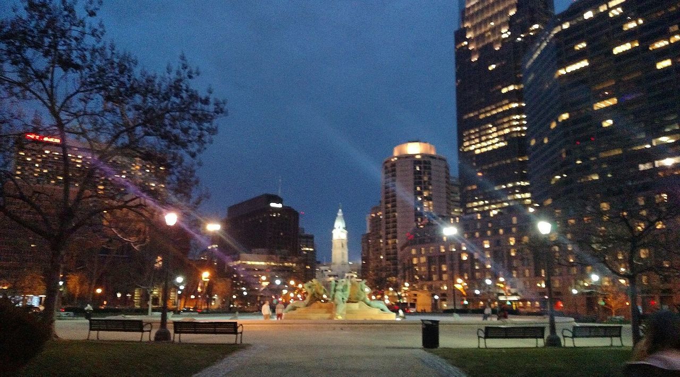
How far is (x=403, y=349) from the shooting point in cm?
2014

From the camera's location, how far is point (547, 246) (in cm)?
2836

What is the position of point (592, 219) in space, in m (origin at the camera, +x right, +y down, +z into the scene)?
(17.20, 2.08, 34.41)

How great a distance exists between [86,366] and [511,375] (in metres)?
10.4

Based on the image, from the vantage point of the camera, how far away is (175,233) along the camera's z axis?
5275 centimetres

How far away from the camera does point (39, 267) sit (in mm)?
63781

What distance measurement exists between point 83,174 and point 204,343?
9.21 meters

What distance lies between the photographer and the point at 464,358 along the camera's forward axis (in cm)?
1609

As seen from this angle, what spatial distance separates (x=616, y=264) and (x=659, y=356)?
7400 cm

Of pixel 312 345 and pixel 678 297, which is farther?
pixel 678 297

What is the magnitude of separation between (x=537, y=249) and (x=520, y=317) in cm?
2449

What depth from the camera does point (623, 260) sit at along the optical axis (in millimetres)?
67375

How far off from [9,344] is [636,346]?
32.7ft

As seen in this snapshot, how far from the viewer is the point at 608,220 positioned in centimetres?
2298

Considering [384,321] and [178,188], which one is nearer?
[178,188]

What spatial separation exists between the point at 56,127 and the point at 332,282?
2947 cm

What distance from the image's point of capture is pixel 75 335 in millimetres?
25406

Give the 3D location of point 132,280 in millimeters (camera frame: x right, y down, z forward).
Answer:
(-29687, 13080, 72125)

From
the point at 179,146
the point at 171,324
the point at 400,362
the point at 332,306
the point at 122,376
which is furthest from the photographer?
the point at 332,306

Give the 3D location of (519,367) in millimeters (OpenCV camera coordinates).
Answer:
(4860, 4831, 13656)

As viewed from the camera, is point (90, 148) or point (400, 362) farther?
point (90, 148)

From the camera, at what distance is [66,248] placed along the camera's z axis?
44.8 meters

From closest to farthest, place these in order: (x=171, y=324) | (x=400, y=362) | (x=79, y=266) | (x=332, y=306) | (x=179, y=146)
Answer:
1. (x=400, y=362)
2. (x=179, y=146)
3. (x=171, y=324)
4. (x=332, y=306)
5. (x=79, y=266)
